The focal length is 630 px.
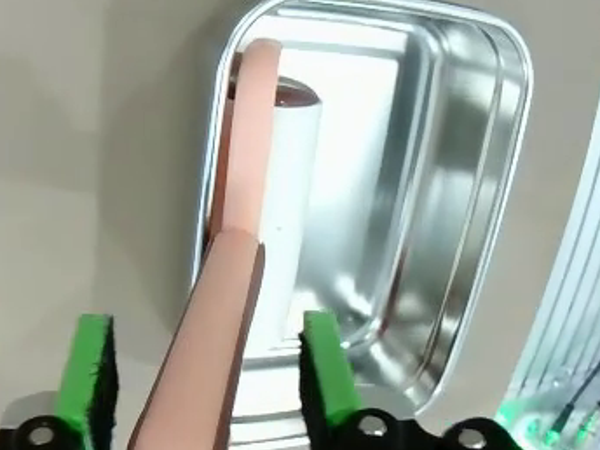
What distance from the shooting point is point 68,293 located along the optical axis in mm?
257

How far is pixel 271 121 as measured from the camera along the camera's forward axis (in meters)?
0.197

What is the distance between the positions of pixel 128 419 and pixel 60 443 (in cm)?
21.7

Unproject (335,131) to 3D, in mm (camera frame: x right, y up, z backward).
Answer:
(16, 40, -274)

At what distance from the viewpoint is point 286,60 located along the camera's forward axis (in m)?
0.249

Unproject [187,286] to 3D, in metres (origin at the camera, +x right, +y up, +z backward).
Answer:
(-0.050, -0.028, -0.278)

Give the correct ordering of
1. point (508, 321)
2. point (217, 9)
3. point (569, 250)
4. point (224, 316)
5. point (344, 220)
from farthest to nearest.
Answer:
point (569, 250), point (508, 321), point (344, 220), point (217, 9), point (224, 316)

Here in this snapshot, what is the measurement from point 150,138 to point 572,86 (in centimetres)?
22.7

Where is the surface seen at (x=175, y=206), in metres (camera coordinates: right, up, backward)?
(-0.052, 0.007, -0.259)

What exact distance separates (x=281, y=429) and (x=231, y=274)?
117 mm

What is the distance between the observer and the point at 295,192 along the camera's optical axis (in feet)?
0.724

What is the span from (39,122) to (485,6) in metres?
0.205

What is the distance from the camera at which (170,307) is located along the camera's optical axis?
0.917 feet

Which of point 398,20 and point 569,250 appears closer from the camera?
point 398,20

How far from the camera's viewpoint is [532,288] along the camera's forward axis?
37.5 centimetres

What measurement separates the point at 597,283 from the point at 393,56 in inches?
19.58

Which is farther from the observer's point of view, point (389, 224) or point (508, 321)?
point (508, 321)

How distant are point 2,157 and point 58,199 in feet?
0.093

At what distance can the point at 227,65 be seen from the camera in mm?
184

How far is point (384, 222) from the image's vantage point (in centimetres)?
30.3

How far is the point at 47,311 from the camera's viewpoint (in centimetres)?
25.6

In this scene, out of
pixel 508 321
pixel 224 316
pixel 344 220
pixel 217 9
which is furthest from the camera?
pixel 508 321

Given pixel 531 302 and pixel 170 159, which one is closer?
pixel 170 159
